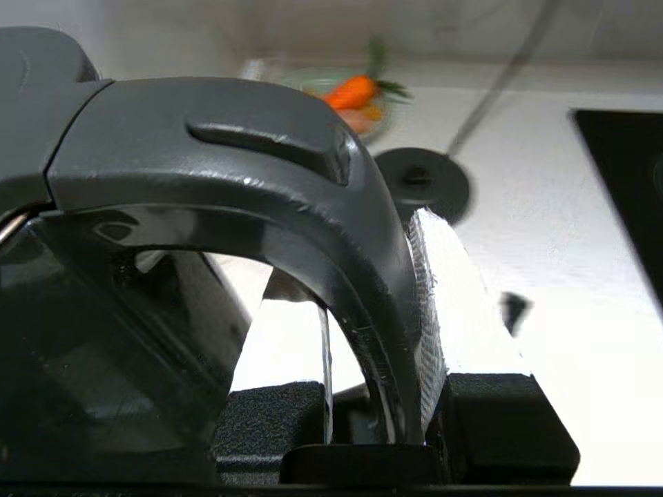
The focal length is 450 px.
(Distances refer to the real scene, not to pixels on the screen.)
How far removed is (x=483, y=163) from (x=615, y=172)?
165 millimetres

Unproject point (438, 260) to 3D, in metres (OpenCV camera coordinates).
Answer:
(0.024, 0.003, 0.100)

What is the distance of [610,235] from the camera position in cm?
51.0

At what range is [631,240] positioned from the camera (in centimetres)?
50.3

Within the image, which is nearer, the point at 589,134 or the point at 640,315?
the point at 640,315

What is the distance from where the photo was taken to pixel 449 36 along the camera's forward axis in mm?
659

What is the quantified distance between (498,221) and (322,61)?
0.375 meters

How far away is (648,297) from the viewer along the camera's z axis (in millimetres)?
453

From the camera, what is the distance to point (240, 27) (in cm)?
66.3

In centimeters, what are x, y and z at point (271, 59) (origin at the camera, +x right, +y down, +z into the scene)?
(-9.2, -29.5, 70.3)

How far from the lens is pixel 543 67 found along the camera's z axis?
0.694 meters

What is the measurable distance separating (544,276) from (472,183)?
15.6cm

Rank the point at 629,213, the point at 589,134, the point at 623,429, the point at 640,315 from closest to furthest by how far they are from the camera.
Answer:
1. the point at 623,429
2. the point at 640,315
3. the point at 629,213
4. the point at 589,134

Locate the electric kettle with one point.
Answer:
[91,228]

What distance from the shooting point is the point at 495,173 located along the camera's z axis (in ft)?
1.926

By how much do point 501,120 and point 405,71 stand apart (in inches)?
6.51

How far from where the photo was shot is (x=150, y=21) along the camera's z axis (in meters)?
0.562

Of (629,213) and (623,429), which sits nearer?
(623,429)
